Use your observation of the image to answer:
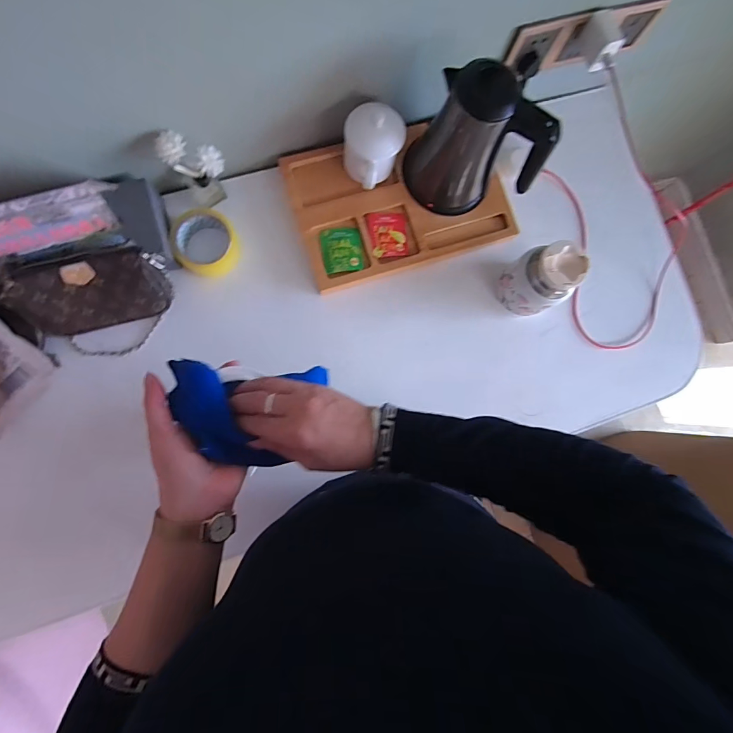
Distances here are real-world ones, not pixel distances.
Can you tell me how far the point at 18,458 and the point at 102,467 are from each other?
0.105m

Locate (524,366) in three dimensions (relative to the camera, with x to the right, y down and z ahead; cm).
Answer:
(27.3, -0.1, 68.6)

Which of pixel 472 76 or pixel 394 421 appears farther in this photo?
pixel 472 76

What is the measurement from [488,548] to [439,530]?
5.3cm

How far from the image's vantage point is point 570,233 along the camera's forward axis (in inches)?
29.92

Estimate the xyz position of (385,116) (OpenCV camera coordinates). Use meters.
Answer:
(0.027, -0.358, 0.567)

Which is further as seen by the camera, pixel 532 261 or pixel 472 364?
pixel 472 364

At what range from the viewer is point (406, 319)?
64.7 centimetres

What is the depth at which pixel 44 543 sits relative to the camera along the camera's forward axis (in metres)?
0.604

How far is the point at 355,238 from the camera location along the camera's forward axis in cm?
65.1

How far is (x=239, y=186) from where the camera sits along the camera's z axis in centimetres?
65.7

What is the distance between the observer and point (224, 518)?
0.339 m

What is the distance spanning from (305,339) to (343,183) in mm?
269

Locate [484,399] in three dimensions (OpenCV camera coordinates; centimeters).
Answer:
(20.3, 5.8, 68.4)

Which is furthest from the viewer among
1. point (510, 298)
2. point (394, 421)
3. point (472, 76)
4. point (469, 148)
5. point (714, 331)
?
point (714, 331)

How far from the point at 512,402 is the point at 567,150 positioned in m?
0.507

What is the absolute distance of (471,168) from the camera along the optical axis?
1.985ft

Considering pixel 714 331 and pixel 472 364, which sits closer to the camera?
pixel 472 364

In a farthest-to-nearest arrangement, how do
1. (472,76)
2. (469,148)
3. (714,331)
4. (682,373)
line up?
(714,331) > (682,373) > (469,148) > (472,76)

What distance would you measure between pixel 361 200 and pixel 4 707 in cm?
101.0

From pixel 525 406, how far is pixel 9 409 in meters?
0.776

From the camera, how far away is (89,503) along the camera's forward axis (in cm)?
63.2

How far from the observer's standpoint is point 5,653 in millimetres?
654
